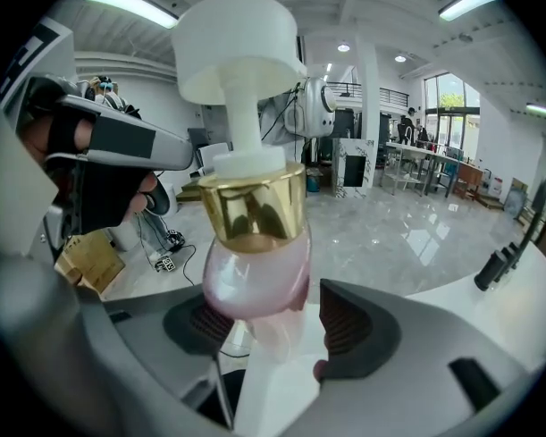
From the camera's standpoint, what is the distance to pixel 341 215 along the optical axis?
1.437 m

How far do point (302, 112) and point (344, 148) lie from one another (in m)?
1.080

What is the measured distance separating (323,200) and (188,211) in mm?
2129

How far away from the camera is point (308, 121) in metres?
0.701

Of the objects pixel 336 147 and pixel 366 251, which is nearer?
pixel 366 251

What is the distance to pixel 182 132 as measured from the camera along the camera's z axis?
249.8 cm

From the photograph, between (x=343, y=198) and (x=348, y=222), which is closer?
(x=348, y=222)

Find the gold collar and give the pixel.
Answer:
(259, 201)

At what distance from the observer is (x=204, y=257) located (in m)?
1.165

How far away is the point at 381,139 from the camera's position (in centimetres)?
180.8

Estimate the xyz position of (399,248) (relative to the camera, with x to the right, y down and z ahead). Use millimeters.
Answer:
(1105, 277, 906)

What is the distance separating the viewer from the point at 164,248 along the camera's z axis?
114.2cm

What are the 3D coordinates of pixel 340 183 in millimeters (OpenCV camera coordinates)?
(937, -482, 1708)

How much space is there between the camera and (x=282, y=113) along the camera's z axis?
30.29 inches

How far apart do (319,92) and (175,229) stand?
212.1cm

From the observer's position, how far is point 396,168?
1.889m

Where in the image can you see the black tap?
[501,264]

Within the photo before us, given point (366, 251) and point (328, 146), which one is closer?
point (366, 251)

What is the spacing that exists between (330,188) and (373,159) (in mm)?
883
